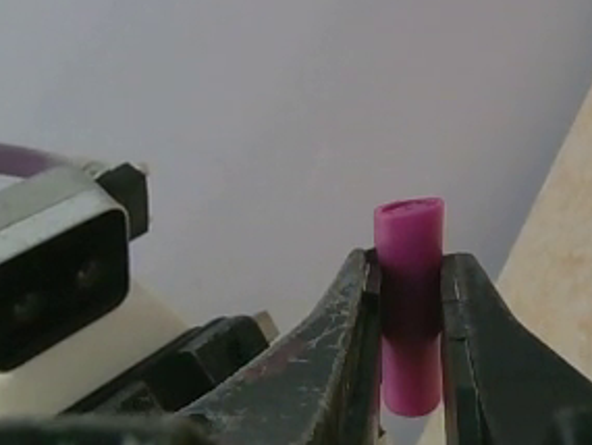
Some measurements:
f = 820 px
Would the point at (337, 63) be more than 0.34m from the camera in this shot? Yes.
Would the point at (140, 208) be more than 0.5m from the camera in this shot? No.
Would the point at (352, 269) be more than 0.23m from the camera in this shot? No.
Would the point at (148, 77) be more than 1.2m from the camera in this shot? No.
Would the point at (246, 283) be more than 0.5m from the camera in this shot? Yes.
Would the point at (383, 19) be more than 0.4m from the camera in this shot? Yes.
